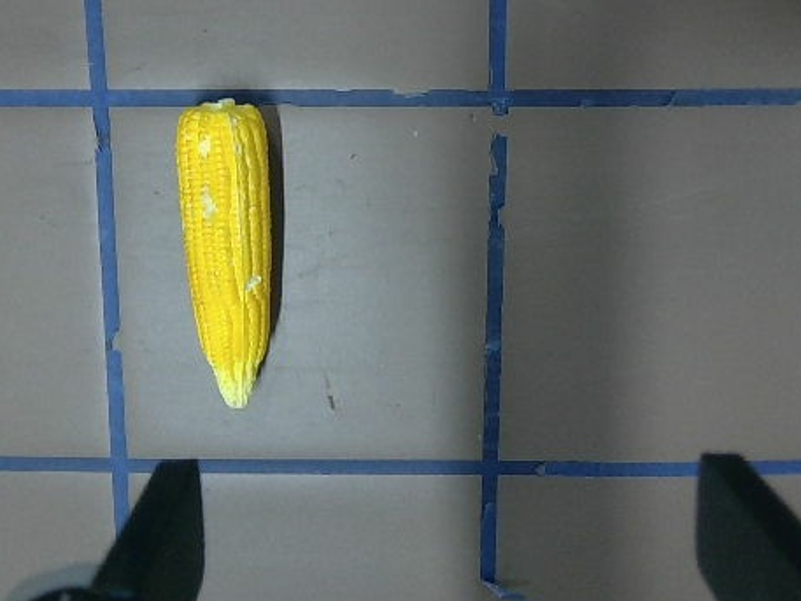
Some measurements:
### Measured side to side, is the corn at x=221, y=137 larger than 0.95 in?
yep

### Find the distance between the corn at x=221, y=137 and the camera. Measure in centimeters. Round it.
39

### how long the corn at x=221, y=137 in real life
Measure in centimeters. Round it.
16

